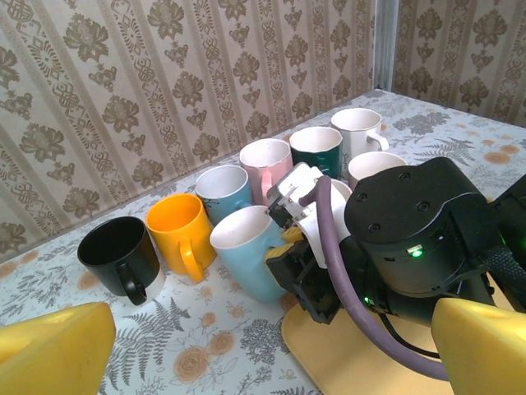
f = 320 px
Query: If the picture were gradually cropped from its left side, which of the pale pink mug or the handle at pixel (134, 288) would survive longer?
Result: the pale pink mug
Query: As the camera sees it, on which side, right or left, is the handle free to be touched without a sideways swipe also catching the pale pink mug?
Result: left
Query: If each object's y is its pixel distance from the top edge of the image, which is nearer zero, the pale pink mug or the handle?
Result: the pale pink mug
